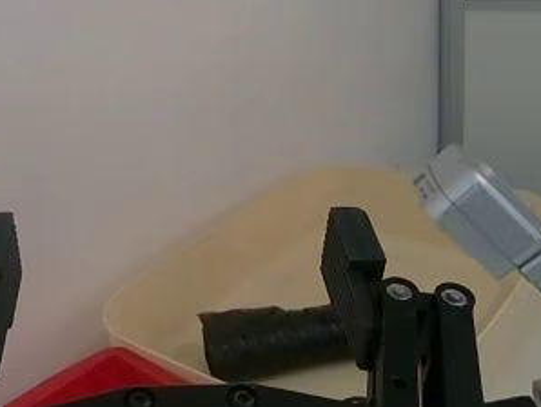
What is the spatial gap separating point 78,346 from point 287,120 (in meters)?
0.324

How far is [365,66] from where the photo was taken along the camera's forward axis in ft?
2.819

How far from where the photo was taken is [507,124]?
3.143ft

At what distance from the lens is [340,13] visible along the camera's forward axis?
2.613ft

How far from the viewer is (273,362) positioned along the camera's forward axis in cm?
60.3

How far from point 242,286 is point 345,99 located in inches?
10.12

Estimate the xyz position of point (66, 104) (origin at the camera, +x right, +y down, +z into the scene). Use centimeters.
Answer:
(-16.0, -7.8, 54.3)

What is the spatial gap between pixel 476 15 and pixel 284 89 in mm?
326

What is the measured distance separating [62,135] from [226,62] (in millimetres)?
188

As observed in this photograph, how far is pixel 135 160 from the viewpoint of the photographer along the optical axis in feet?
2.033

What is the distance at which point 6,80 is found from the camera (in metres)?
0.490

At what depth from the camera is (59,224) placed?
1.827 ft

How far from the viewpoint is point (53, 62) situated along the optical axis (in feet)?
1.713

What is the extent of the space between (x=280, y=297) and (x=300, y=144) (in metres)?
0.167

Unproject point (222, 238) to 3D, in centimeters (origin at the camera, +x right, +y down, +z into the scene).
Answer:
(-4.9, 3.4, 70.9)

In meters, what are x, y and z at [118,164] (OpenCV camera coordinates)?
(-0.130, -0.034, 0.603)

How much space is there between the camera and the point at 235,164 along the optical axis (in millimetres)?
713
